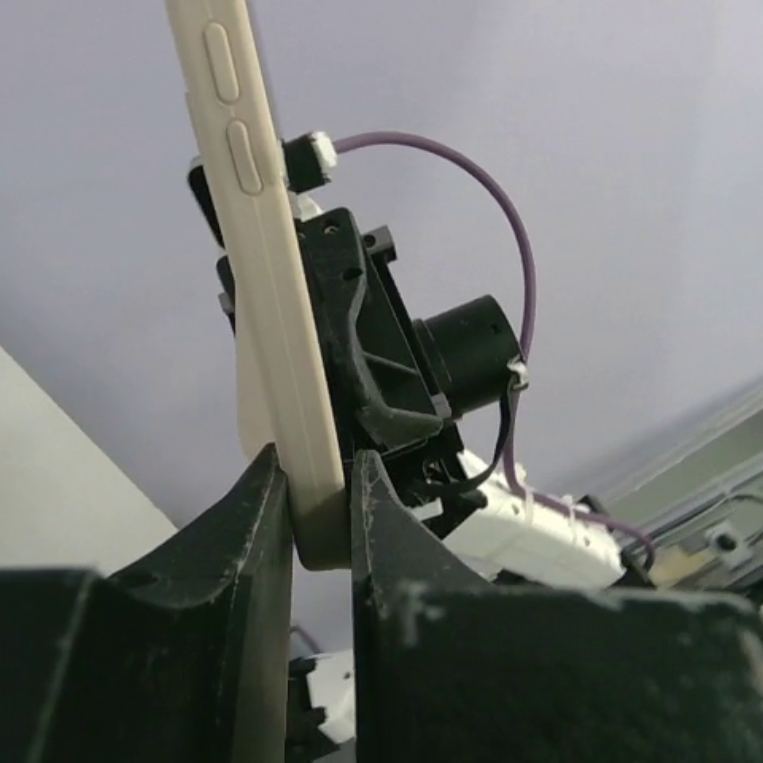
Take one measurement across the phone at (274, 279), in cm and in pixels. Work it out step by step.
True span ≈ 1.1 cm
Opposite edges: (238, 287), (303, 273)
Apparent span = √((303 − 238)² + (287 − 273)²) = 66 px
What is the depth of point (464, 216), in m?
0.76
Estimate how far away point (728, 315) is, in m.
0.84
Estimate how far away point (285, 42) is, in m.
0.67
